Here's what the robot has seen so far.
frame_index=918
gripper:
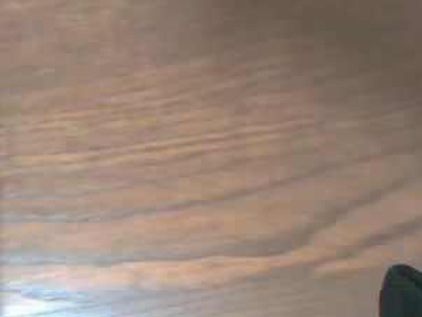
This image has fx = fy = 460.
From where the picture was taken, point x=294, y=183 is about 28.0 cm away.
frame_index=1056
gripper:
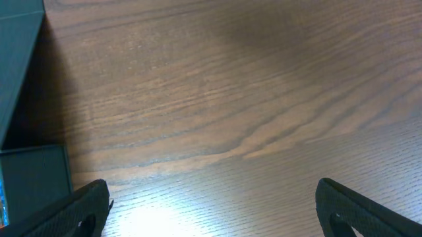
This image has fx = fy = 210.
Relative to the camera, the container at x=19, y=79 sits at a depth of 21.4 cm.
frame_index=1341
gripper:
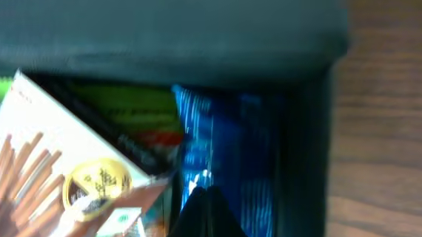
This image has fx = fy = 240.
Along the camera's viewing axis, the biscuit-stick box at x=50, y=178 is 10.0 cm out.
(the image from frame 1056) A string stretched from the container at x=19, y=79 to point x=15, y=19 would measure 10.5 cm.
